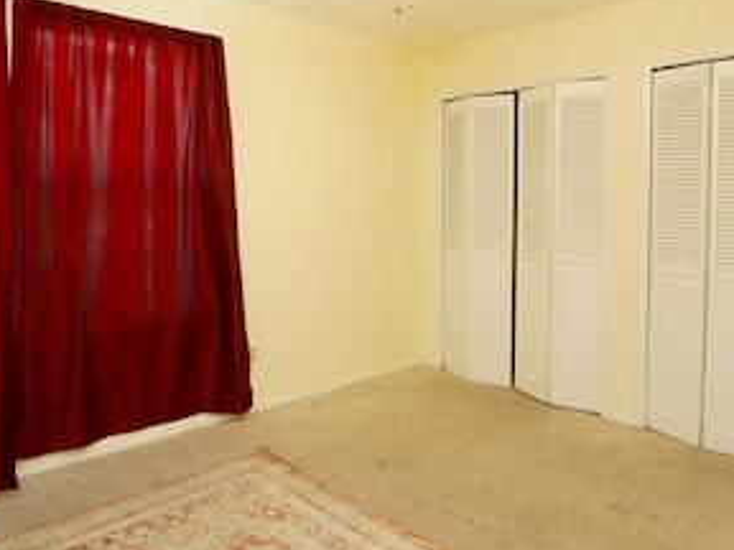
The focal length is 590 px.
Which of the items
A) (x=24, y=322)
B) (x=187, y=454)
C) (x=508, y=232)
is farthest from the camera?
(x=508, y=232)

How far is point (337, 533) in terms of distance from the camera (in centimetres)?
245

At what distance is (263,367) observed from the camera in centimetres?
373

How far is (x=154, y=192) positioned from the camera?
2960mm

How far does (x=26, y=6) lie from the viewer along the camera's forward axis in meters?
2.39

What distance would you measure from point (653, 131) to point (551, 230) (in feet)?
2.78

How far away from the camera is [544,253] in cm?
395

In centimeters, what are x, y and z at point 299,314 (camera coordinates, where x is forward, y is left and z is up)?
(389, 46, -22)

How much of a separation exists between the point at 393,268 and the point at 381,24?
1.77 m

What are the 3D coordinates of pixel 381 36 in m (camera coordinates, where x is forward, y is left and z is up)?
(4.07, -0.09, 1.75)

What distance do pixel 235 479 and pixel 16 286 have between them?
1326mm

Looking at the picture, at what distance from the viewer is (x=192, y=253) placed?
10.5 feet

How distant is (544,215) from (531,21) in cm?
127

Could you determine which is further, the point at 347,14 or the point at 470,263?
the point at 470,263

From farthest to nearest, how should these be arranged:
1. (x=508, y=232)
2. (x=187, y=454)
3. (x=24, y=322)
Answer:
1. (x=508, y=232)
2. (x=187, y=454)
3. (x=24, y=322)

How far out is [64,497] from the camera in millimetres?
2636

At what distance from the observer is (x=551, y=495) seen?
280cm

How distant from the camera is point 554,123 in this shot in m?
3.74

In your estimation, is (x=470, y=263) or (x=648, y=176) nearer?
(x=648, y=176)

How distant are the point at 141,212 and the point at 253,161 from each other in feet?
2.69

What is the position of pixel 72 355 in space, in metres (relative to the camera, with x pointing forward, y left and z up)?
(2.77, 1.41, -0.36)

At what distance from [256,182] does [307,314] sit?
3.14 feet
